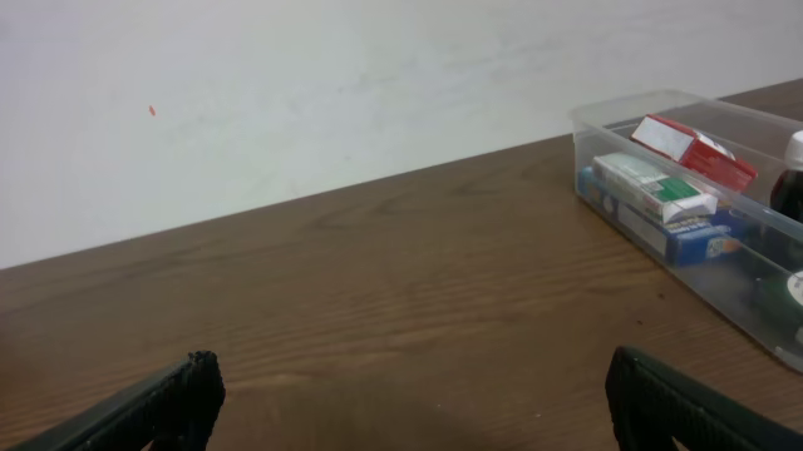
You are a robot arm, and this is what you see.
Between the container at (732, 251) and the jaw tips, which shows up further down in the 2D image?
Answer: the jaw tips
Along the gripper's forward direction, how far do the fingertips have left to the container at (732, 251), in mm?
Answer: roughly 190 millimeters
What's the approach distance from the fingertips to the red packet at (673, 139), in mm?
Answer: roughly 297 millimeters
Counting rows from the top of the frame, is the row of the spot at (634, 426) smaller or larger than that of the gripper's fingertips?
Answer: larger
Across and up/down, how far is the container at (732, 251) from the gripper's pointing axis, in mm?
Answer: 243 millimeters to the right, then 76 millimeters down
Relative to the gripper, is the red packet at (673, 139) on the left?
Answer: no
